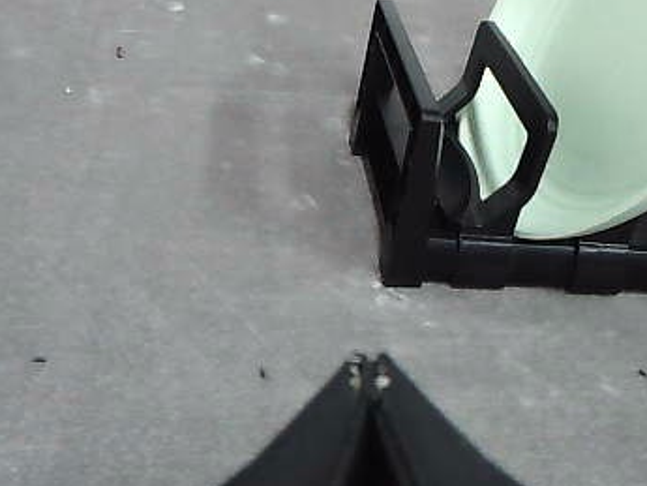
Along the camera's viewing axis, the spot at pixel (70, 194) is 36 cm out.
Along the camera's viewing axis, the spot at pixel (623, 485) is 27 cm out.
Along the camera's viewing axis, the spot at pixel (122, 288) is 32 cm out.
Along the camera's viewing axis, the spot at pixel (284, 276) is 34 cm out.
